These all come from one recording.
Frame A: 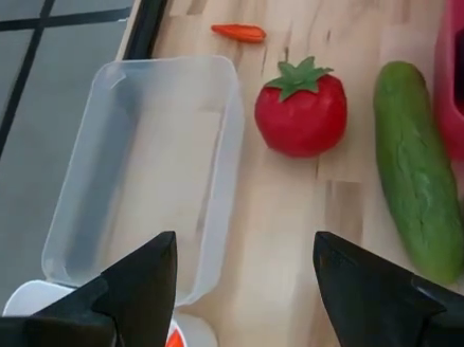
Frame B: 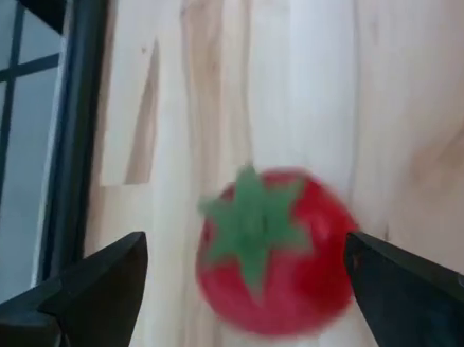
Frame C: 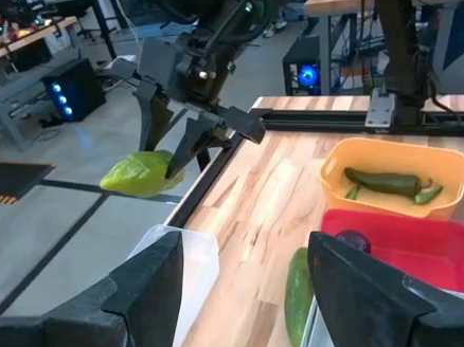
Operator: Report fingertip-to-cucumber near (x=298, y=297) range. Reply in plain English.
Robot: The cucumber near (x=298, y=297) lies roughly 14.5 inches from the fingertips.
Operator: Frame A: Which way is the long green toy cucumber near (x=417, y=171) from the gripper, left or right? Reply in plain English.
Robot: Horizontally, the long green toy cucumber near (x=417, y=171) is offset from the gripper to the right.
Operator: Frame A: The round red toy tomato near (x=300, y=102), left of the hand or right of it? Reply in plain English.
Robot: Relative to the end effector, the round red toy tomato near (x=300, y=102) falls on the right.
